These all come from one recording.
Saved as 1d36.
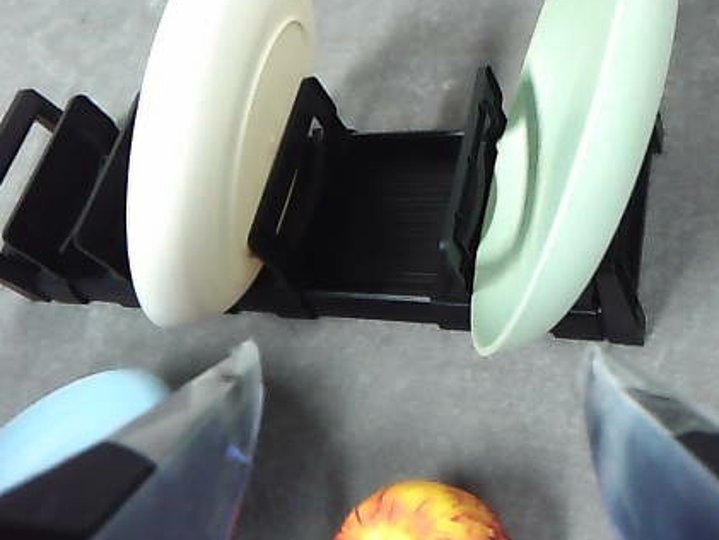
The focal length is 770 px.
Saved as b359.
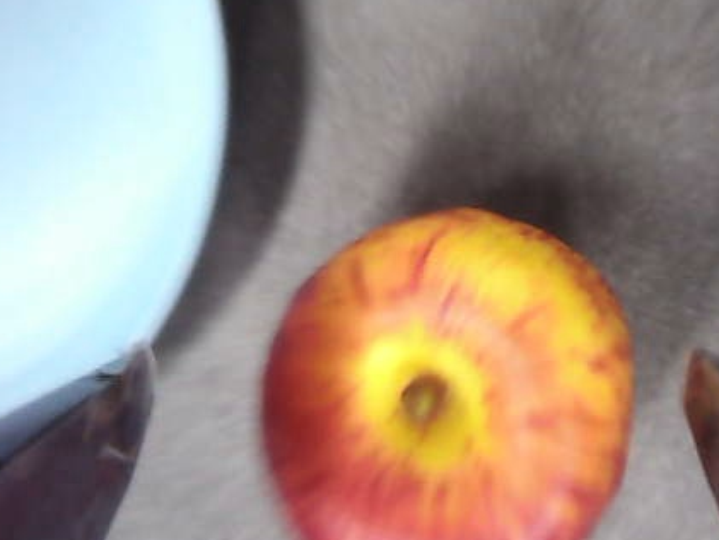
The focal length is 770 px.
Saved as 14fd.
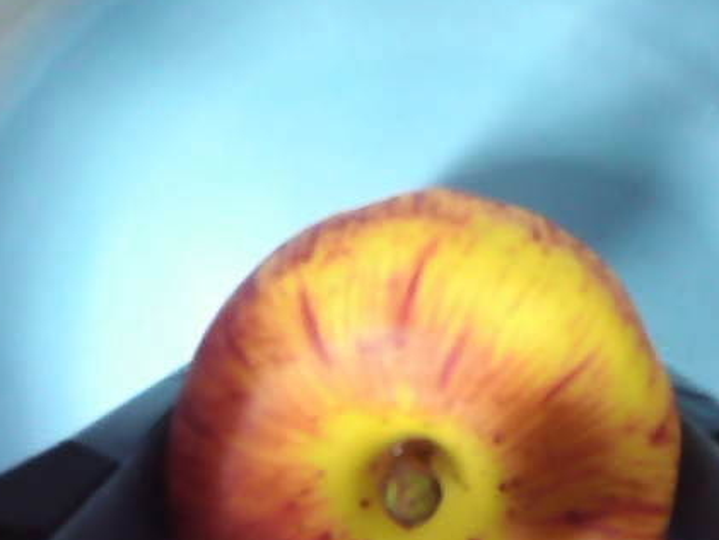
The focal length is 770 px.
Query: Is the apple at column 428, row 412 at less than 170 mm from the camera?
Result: yes
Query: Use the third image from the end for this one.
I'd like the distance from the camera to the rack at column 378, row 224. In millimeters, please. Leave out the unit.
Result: 442
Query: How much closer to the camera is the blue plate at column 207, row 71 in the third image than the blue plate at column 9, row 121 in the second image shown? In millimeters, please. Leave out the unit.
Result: 40
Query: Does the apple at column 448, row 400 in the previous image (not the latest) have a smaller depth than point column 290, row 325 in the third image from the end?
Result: yes
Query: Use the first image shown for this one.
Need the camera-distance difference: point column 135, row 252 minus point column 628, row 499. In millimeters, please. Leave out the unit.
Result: 193
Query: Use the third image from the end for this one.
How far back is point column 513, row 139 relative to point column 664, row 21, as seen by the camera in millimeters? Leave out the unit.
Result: 179
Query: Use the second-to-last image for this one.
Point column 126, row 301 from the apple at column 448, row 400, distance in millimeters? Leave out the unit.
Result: 96
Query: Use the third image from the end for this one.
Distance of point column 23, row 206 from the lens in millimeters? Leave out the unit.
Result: 474
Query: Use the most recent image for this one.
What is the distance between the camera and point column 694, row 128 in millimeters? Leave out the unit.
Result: 148
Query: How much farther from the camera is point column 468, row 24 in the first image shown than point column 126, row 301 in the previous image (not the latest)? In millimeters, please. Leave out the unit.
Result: 293
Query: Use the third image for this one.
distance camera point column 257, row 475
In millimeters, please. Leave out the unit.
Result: 91
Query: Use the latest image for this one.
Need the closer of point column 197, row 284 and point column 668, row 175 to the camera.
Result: point column 668, row 175
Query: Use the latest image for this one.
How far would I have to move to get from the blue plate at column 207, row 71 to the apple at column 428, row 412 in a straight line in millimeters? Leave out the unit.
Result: 105
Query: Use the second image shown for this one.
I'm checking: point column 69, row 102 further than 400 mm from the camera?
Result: no
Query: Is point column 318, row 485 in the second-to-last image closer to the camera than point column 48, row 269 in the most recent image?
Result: yes
